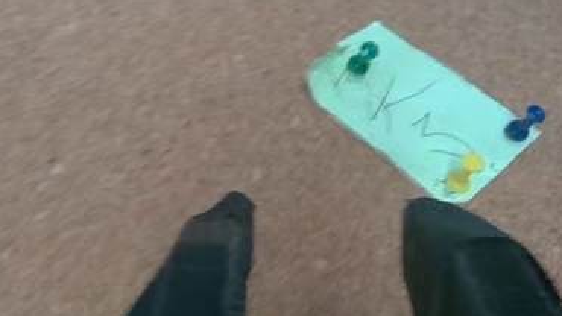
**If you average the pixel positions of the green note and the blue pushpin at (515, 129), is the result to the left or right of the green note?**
Right

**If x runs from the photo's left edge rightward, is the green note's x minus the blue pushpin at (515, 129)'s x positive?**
No

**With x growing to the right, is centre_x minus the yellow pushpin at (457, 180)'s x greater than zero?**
No

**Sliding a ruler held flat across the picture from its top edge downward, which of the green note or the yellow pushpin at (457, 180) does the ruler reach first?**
The green note

